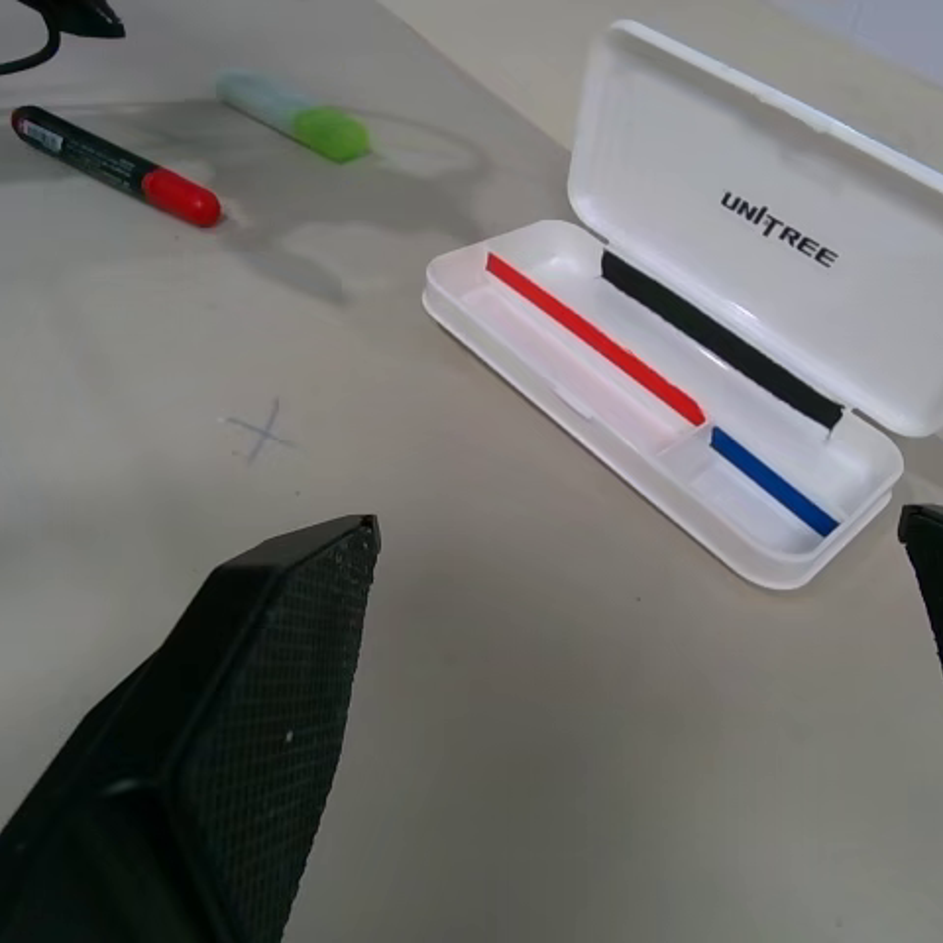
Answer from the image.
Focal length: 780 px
* **the case seen at (879, 279) span across (millimetres):** 199
* **the light green marker seen at (325, 128) or the case seen at (879, 279) farther away:** light green marker
